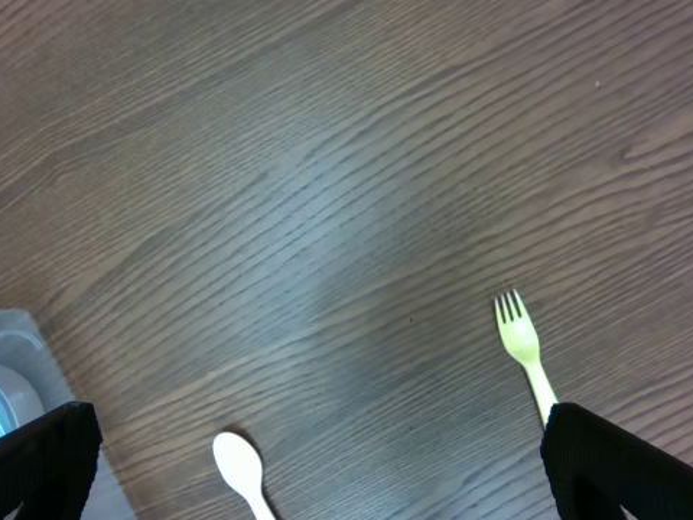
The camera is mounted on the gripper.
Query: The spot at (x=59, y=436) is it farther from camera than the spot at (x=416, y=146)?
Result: No.
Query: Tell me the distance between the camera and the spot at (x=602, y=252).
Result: 36.5 cm.
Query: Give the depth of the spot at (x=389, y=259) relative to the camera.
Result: 36.8 cm.
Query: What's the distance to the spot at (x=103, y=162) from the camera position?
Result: 36.9 cm.
